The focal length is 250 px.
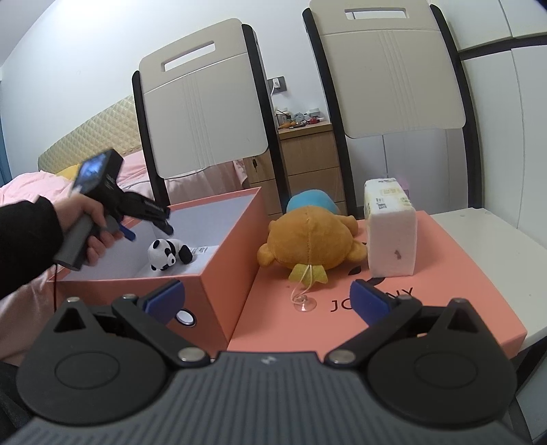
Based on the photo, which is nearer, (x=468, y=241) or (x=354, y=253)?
(x=354, y=253)

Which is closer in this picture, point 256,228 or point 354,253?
point 354,253

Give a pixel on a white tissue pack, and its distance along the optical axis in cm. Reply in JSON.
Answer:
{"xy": [391, 229], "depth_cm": 26.3}

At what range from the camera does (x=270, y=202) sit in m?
1.039

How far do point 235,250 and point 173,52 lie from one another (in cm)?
52.8

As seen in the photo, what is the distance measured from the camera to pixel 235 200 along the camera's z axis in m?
0.545

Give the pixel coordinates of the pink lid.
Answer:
[444, 301]

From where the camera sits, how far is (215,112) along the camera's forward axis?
1.738 ft

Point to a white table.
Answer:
(496,233)

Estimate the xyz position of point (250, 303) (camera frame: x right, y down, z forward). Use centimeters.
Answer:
(-2.0, 10.2, 30.9)

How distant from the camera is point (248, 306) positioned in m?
0.302

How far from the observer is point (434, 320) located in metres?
0.071

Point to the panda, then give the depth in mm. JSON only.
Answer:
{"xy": [169, 253], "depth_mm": 496}

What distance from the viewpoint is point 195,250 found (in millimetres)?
592

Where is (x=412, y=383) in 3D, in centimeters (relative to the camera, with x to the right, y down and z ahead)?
(3.3, 3.6, 4.2)

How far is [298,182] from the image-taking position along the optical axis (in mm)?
1001

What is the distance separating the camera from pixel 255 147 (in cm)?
53.5

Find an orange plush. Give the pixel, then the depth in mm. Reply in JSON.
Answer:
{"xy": [308, 245], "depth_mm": 297}

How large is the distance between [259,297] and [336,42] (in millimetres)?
501

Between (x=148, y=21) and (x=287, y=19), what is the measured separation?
35.28 inches

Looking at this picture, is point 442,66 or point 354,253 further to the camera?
point 442,66

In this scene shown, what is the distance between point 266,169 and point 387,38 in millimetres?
684

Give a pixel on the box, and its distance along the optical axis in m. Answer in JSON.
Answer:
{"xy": [219, 274], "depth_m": 0.262}
